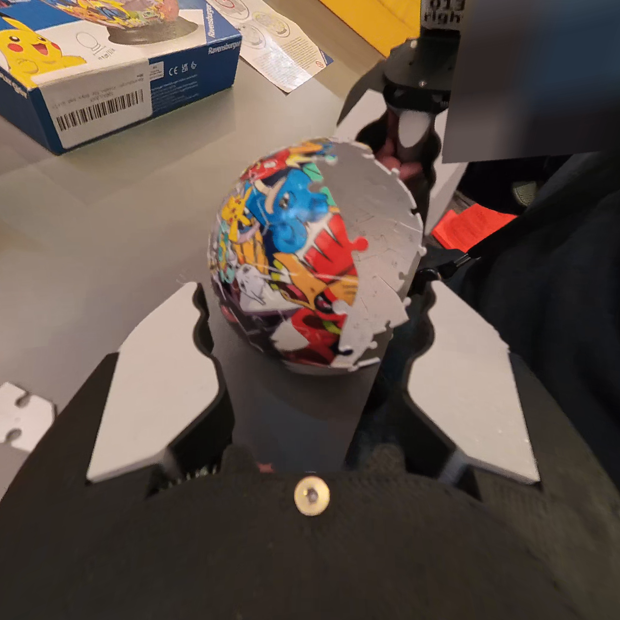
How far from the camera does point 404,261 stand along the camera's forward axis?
0.125 m

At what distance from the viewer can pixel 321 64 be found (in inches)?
15.07

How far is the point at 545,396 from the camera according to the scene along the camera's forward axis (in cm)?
7.1

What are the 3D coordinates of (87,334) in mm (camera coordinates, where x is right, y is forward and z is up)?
(-129, 167, -13)

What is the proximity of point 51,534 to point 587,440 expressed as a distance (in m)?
0.248

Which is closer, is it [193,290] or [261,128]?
[193,290]

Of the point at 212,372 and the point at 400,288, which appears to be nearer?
the point at 212,372

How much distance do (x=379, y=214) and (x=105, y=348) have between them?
169mm

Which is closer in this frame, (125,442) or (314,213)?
(125,442)

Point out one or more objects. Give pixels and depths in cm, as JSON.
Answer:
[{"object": "leaflet", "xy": [279, 44], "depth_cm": 35.9}, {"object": "blue puzzle box", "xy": [97, 47], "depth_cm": 18.3}, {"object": "partly built puzzle ball", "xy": [290, 255], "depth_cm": 10.7}]

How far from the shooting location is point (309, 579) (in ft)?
0.137

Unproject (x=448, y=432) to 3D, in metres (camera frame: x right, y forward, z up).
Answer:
(0.031, 0.063, -0.027)

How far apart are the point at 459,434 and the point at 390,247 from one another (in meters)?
0.078

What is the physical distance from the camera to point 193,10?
0.236 m

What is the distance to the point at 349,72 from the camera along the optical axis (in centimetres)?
40.7

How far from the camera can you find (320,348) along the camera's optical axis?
12.0cm

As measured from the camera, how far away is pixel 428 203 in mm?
188

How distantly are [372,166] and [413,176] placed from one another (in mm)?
159
